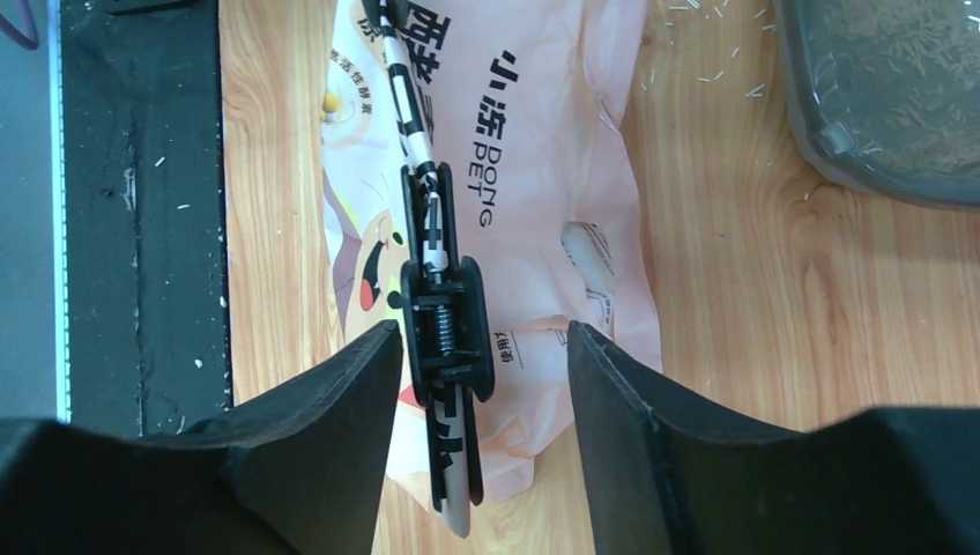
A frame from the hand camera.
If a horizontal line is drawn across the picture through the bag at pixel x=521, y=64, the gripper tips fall below it.
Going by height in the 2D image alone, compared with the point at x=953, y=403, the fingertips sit higher.
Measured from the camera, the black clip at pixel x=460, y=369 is 13 cm away.
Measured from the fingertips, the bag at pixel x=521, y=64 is 11 cm away.
